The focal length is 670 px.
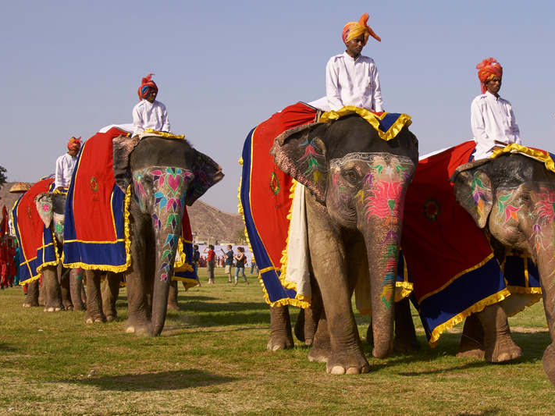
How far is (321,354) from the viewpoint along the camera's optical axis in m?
7.31

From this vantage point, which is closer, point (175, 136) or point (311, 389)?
point (311, 389)

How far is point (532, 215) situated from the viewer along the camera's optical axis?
6963 mm

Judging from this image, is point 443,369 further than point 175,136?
No

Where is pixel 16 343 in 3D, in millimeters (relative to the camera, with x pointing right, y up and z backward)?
(-3249, -1683, -8369)

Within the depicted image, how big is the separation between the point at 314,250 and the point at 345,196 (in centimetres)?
76

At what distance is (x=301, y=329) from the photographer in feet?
30.5

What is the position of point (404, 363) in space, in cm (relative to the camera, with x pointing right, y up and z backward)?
(139, -170, -733)

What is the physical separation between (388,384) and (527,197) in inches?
103

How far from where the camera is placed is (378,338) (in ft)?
18.9

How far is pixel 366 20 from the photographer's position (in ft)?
25.6

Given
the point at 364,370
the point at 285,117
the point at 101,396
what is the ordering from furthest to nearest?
the point at 285,117, the point at 364,370, the point at 101,396

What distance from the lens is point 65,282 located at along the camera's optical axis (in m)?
14.7

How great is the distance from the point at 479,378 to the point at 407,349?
2.28 metres

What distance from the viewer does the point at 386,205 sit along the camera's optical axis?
20.3 ft

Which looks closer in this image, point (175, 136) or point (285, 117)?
point (285, 117)

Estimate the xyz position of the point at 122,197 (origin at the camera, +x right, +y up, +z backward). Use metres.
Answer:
(-2.37, 0.16, -10.25)

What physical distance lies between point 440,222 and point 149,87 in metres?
5.30

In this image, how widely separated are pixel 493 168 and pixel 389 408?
357 cm

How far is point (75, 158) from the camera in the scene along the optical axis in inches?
585

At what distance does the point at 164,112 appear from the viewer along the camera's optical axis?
10807 millimetres

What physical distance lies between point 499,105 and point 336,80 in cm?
208

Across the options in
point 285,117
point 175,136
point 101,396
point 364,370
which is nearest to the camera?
point 101,396
